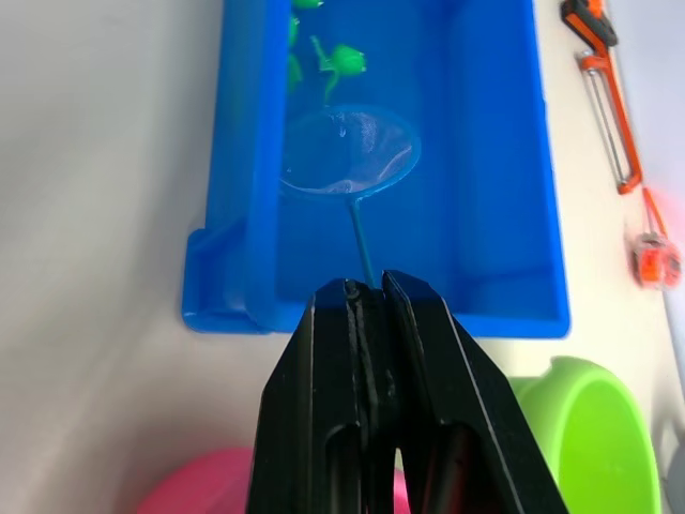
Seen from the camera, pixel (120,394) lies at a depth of 17.3 centimeters.
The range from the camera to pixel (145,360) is 18.1 centimeters.
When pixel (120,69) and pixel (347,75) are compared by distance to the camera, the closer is pixel (120,69).
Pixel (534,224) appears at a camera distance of 23.8 centimeters.
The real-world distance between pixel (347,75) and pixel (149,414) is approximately 19.7 centimeters.
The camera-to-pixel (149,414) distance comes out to 17.7 centimeters.
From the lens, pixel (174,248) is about 19.4 centimeters away.
